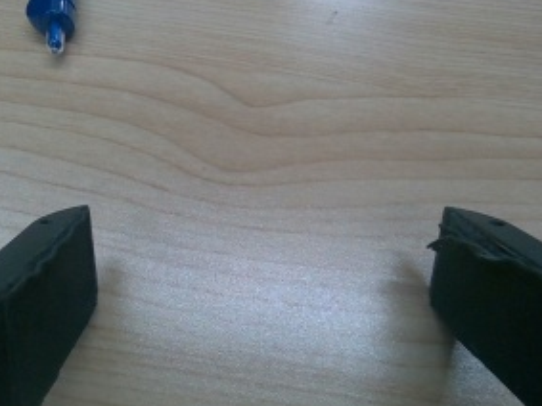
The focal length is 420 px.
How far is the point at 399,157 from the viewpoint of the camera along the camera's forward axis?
0.126 meters

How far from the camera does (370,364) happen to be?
9.8 centimetres

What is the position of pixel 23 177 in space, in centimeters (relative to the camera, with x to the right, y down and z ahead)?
(-7.1, -0.7, 11.2)

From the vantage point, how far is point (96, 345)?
0.307 ft

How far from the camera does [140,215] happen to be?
110 millimetres

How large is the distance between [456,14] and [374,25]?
0.031 m

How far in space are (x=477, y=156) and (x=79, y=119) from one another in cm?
12.0

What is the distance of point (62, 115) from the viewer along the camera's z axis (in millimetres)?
123

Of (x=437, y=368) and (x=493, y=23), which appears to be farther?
(x=493, y=23)

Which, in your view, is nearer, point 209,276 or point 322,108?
point 209,276

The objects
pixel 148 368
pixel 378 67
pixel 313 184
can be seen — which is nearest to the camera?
pixel 148 368

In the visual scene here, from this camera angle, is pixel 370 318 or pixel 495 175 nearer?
pixel 370 318

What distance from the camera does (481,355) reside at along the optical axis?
0.261 feet

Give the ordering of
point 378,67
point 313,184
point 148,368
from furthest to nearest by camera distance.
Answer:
point 378,67 > point 313,184 > point 148,368

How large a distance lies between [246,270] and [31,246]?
0.172 feet

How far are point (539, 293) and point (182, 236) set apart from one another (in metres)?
0.076

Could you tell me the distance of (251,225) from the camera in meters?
0.112

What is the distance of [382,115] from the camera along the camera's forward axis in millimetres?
133

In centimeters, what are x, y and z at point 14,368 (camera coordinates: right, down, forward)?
(-3.7, 2.4, 5.6)

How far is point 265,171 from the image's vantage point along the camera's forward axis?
4.72 inches

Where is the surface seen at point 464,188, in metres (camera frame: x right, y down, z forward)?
(0.054, -0.004, 0.123)
